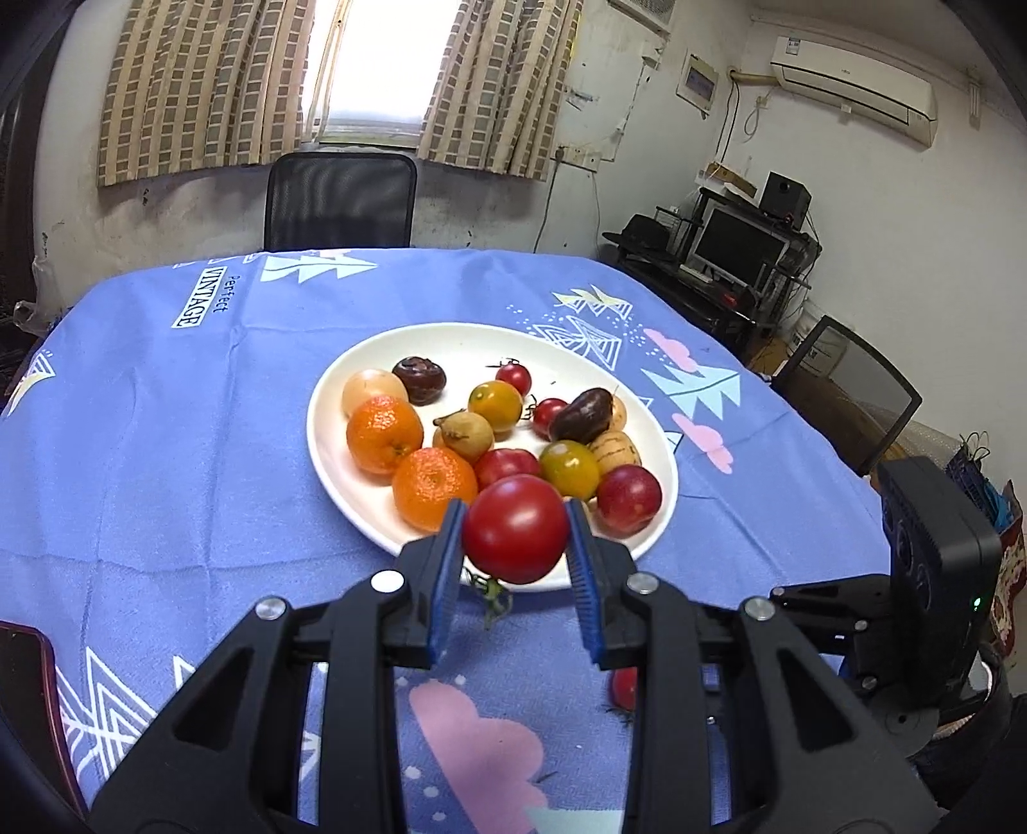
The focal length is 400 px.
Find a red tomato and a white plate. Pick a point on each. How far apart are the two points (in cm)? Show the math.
Red tomato: pixel (515, 537), depth ≈ 9.7 cm
White plate: pixel (385, 347), depth ≈ 29.8 cm
Difference in the image plane ≈ 12.9 cm
Depth difference = 29.8 - 9.7 = 20.1 cm
Total distance = sqrt(difference in the image plane^2 + depth difference^2) = sqrt(12.9^2 + 20.1^2) = 23.9 cm
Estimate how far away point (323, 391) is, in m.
0.234
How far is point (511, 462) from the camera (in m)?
0.211
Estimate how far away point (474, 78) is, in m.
0.865
